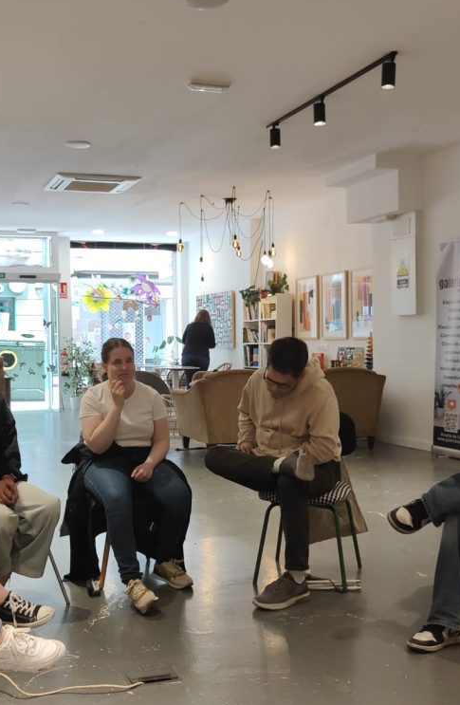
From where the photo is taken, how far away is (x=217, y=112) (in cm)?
658

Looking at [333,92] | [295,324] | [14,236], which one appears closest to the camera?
[333,92]

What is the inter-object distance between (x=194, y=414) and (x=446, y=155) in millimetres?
3417

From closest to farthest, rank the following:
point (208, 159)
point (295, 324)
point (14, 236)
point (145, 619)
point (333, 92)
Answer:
1. point (145, 619)
2. point (333, 92)
3. point (208, 159)
4. point (295, 324)
5. point (14, 236)

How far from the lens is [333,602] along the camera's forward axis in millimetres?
3532

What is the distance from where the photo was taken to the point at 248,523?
5.06 meters

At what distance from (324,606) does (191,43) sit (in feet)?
11.1

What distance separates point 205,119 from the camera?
6.78 metres

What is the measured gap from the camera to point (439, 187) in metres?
8.04

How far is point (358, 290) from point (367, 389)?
66.2 inches

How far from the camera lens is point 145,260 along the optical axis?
1565 cm

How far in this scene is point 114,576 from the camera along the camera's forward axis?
396cm

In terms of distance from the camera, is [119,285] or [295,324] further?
[119,285]

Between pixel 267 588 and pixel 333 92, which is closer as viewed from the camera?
pixel 267 588

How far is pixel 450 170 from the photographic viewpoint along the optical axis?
7887mm

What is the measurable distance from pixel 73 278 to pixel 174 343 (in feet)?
7.64

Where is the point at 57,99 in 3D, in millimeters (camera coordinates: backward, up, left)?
(-6163, 1890, 1290)

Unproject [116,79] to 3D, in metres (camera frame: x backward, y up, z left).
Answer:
(-5.70, 1.88, 0.78)

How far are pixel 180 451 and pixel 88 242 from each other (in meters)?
7.70

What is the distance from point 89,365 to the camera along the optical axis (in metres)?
13.4

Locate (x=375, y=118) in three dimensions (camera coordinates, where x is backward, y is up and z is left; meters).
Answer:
(-6.80, 1.90, -1.18)

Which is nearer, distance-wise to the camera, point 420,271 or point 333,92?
point 333,92

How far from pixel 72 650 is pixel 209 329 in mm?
8505
